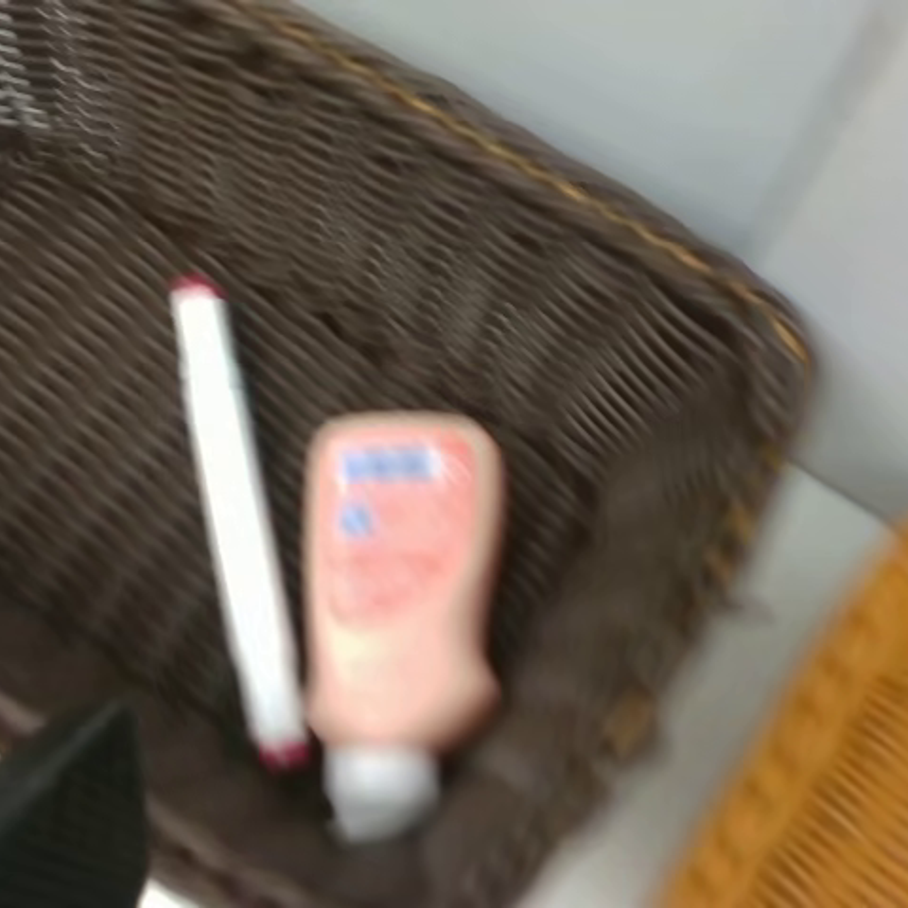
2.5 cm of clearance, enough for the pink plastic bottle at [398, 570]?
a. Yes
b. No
b
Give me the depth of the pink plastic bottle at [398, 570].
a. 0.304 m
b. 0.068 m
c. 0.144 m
a
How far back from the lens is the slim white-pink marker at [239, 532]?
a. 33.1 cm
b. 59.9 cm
a
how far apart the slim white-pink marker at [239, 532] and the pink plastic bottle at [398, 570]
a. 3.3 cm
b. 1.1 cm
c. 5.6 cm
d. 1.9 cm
c
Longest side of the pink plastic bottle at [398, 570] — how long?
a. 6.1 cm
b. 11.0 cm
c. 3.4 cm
b
